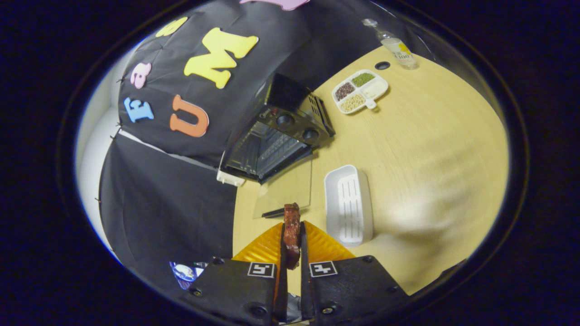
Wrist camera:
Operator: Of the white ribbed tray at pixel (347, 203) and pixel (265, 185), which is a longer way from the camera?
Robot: Pixel (265, 185)
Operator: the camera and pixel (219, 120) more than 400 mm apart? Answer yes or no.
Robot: Yes
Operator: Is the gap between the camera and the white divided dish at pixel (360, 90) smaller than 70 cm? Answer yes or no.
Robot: Yes
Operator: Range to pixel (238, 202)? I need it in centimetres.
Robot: About 79.7 cm
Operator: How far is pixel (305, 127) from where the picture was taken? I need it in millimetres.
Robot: About 303 mm
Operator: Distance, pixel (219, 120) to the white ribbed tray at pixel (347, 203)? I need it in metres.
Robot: About 0.782 m
